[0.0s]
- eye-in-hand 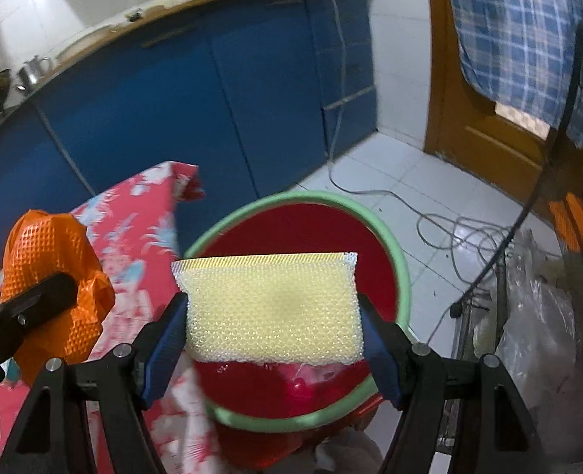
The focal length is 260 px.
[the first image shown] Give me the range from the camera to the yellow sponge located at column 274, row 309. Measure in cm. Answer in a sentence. That's 10.2 centimeters.
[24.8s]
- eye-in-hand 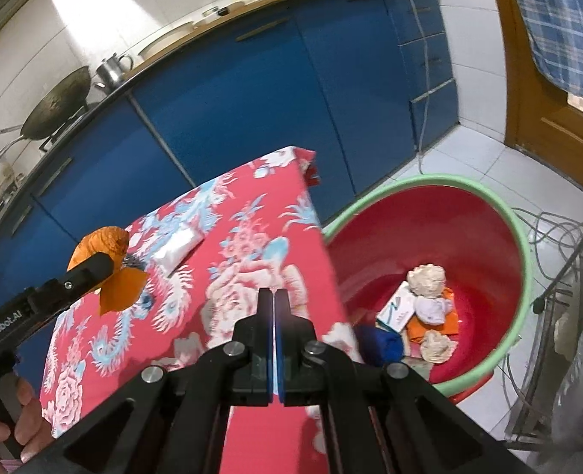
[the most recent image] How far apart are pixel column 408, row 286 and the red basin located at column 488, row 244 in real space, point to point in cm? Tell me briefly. Approximately 19.0 centimeters.
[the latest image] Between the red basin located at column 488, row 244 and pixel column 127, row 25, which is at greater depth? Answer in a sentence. Pixel column 127, row 25 lies farther out.
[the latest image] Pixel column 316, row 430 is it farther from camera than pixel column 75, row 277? Yes.
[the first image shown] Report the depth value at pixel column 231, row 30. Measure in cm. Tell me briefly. Around 54.5 centimeters.
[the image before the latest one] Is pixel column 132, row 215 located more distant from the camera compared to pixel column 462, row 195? No.
